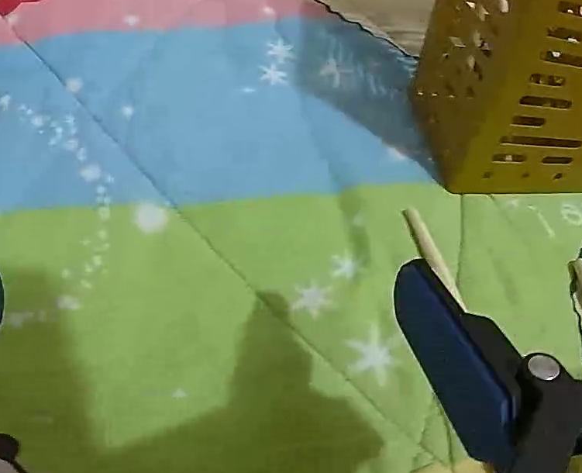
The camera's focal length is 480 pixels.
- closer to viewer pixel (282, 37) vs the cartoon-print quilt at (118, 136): The cartoon-print quilt at (118, 136)
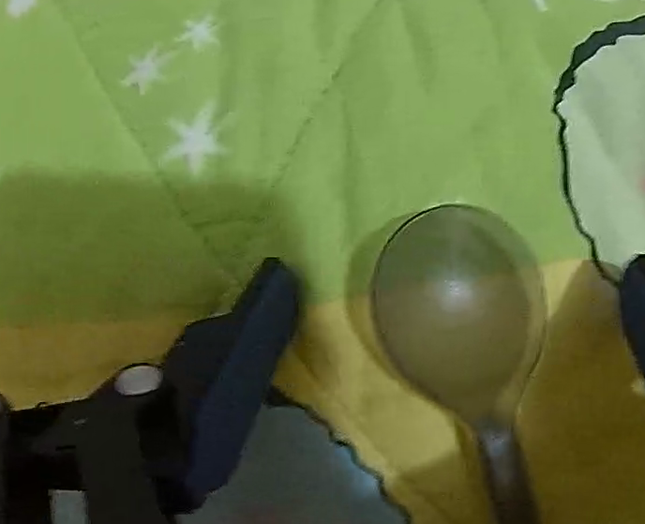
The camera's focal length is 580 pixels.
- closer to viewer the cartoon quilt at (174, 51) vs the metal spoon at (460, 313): The metal spoon
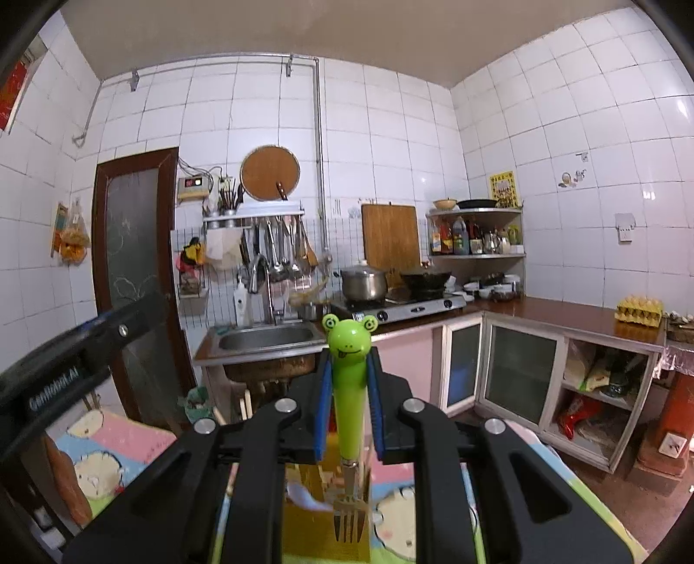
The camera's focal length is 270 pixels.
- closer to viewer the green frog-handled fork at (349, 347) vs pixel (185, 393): The green frog-handled fork at (349, 347)
